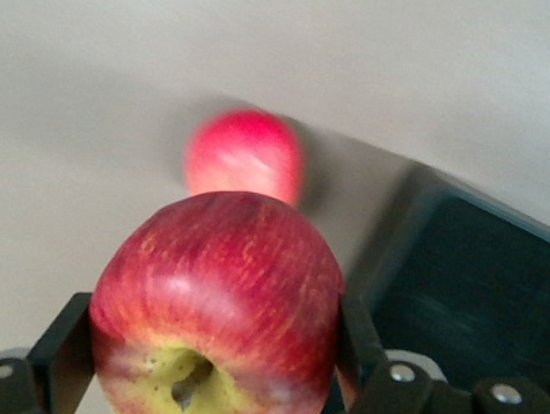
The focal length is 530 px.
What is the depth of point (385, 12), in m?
0.355
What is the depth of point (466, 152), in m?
0.363
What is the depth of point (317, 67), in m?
0.368
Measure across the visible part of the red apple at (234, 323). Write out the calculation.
Real size ~ 6.4 cm
Edges: (91, 323), (336, 323)
Size in pixels = 336 - 91 = 245 px
